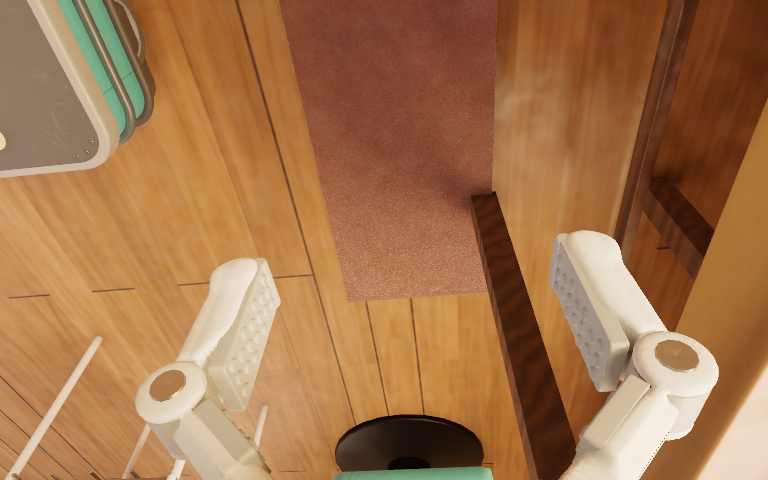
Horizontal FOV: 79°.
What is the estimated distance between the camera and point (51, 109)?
72.7cm

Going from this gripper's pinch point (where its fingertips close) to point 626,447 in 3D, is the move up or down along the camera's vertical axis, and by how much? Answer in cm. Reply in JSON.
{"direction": "down", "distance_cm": 2.4}

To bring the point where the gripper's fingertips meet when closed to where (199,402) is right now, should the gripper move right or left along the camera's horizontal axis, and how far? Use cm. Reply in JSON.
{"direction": "left", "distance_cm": 4.1}

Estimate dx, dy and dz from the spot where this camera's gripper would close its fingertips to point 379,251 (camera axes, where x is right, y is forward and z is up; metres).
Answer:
(-0.018, 1.110, -0.023)

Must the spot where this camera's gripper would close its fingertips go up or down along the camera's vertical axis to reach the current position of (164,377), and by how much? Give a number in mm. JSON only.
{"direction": "down", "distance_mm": 19}

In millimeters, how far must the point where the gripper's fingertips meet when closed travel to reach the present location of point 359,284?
1193

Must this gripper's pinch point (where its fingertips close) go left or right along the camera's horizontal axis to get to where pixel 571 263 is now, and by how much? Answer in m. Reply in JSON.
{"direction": "right", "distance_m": 0.035}

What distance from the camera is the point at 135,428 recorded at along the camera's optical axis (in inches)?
71.16

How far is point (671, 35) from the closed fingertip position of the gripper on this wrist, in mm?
690

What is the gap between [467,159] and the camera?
1.060 meters

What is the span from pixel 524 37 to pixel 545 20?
4.6cm

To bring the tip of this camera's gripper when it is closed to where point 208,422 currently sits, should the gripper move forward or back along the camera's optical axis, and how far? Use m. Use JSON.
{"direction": "back", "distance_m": 0.037}

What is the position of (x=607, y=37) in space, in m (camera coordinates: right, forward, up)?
(0.430, 0.905, 0.389)

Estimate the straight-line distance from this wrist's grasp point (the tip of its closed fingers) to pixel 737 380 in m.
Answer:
0.159

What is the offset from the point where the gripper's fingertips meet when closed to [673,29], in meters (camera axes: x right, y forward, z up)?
(0.376, 0.501, 0.285)

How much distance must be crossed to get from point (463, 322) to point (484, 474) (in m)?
1.382

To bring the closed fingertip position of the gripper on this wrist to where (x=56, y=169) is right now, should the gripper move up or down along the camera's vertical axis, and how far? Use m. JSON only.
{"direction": "up", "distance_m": 0.126}

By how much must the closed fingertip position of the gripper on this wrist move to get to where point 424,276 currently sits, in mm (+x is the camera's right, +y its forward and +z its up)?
(104, 1162, -93)

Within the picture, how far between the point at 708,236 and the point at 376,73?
72.3 centimetres

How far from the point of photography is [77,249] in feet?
4.120
